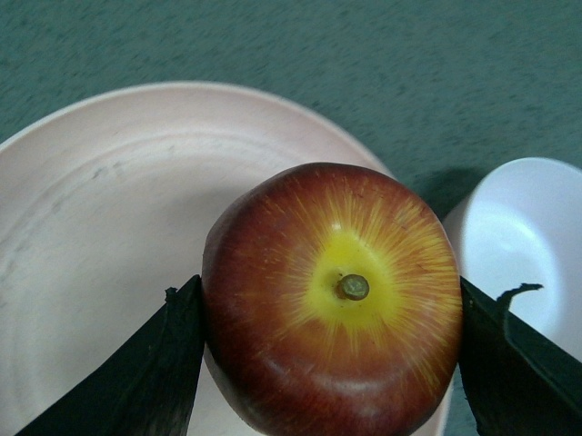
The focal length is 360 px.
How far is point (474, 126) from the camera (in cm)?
25.1
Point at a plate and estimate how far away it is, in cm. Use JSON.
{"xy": [118, 183], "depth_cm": 17.4}
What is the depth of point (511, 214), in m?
0.228
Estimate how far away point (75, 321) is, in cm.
15.8
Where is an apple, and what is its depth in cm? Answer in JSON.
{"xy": [332, 288], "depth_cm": 8.3}
